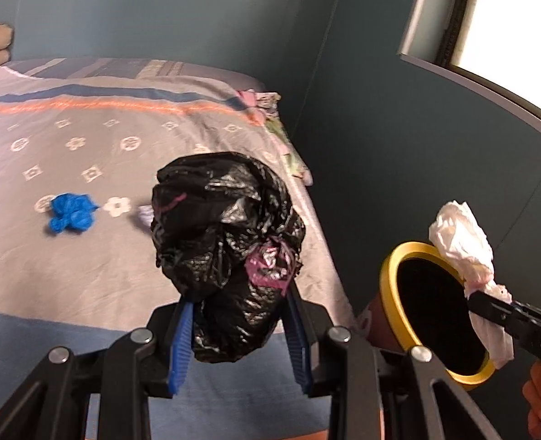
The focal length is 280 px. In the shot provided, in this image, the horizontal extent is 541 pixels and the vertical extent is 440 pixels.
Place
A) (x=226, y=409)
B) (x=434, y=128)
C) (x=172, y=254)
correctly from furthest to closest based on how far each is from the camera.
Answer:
(x=434, y=128), (x=226, y=409), (x=172, y=254)

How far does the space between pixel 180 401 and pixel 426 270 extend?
461mm

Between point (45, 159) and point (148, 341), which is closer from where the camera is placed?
point (148, 341)

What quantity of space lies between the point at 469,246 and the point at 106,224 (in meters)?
0.455

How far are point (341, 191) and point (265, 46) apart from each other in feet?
3.277

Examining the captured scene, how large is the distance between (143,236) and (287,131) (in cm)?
159.9

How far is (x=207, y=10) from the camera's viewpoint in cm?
124.7

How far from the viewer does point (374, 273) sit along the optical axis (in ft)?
2.922

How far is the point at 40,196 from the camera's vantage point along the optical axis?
1.192 ft

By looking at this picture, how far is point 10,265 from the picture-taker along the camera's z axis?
0.832 feet

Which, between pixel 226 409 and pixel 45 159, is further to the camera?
pixel 45 159

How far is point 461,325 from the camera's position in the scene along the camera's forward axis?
16.45 inches

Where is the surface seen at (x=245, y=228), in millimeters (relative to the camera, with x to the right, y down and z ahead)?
(-8, 3, 91)

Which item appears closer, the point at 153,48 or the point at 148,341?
the point at 148,341

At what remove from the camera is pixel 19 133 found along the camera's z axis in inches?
17.52

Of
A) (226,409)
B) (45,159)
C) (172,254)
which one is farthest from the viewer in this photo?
(45,159)

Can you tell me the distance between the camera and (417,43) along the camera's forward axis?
30.37 inches

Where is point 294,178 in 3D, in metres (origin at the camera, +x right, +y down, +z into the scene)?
(0.056, -0.097, 0.650)

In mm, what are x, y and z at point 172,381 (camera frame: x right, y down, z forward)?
(-25, 43, 62)

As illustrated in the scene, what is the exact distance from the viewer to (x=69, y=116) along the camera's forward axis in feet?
1.801

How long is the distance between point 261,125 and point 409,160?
0.470 metres

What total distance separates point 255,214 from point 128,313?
0.271 metres

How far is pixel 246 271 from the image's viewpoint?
9.5 cm
